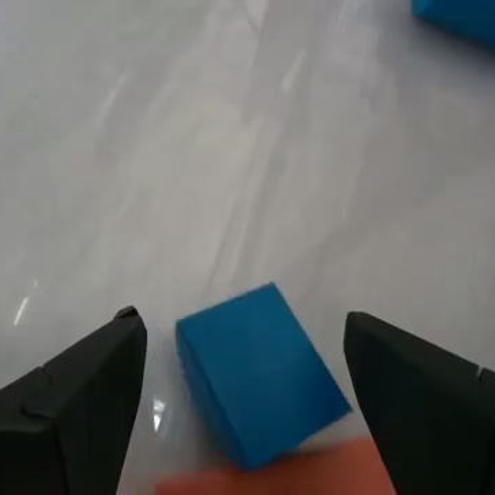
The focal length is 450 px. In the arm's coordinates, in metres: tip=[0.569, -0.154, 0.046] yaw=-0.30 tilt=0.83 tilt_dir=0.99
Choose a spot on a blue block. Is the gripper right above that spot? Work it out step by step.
Blue block: pixel (260, 374)
Spot straight below the gripper: (244, 332)
Error right in the picture ≈ 0.004 m
Error up in the picture ≈ -0.010 m
Picture right, in the arm's axes = (cos(yaw), sin(yaw)) = (cos(-0.30), sin(-0.30)) = (0.955, -0.296)
Picture up, in the arm's axes = (-sin(yaw), cos(yaw)) = (0.296, 0.955)
Move = error right × picture right + error up × picture up = 0.004 × (0.955, -0.296) + (-0.010) × (0.296, 0.955) = (0.001, -0.011) m
Goal = tip + move = (0.569, -0.154) + (0.001, -0.011) = (0.570, -0.165) m
Distance to move = √(0.001² + (-0.011)²) = 0.011 m
Lined up (within 0.02 m)? 0.011 < 0.02, so yes
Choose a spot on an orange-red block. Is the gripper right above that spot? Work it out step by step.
Orange-red block: pixel (293, 472)
Spot straight below the gripper: (244, 332)
Error right in the picture ≈ 0.018 m
Error up in the picture ≈ -0.032 m
Picture right, in the arm's axes = (cos(yaw), sin(yaw)) = (cos(-0.30), sin(-0.30)) = (0.955, -0.296)
Picture up, in the arm's axes = (-sin(yaw), cos(yaw)) = (0.296, 0.955)
Move = error right × picture right + error up × picture up = 0.018 × (0.955, -0.296) + (-0.032) × (0.296, 0.955) = (0.008, -0.036) m
Goal = tip + move = (0.569, -0.154) + (0.008, -0.036) = (0.577, -0.190) m
Distance to move = √(0.008² + (-0.036)²) = 0.037 m
Lined up (within 0.02 m)? 0.037 ≥ 0.02, so no
